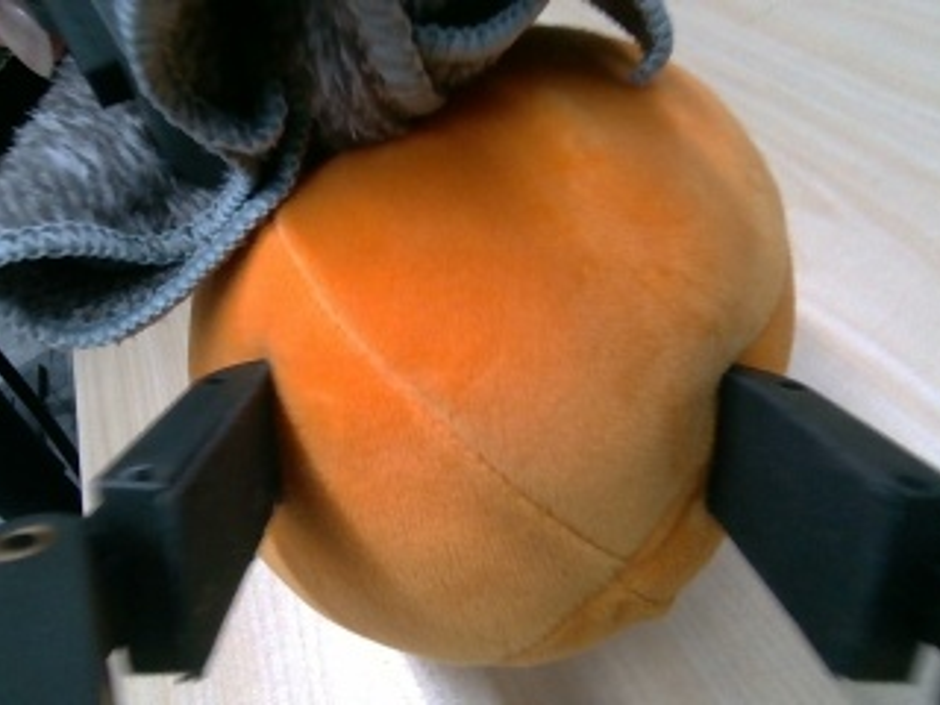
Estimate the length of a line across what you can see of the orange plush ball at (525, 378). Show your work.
Real size ≈ 8.1 cm
Opposite edges: (378, 148), (668, 601)
Apparent size = √((668 − 378)² + (601 − 148)²) = 538 px
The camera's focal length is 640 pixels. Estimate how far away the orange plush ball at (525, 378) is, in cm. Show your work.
Depth = focal length × real size ÷ apparent size = 640 × 8.1 ÷ 538 = 9.6 cm
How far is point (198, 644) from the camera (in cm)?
6.7
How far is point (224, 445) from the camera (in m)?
0.073
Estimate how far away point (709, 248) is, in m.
0.087
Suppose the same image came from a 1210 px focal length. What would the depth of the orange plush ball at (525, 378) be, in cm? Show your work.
Depth = focal length × real size ÷ apparent size = 1210 × 8.1 ÷ 538 = 18.2 cm
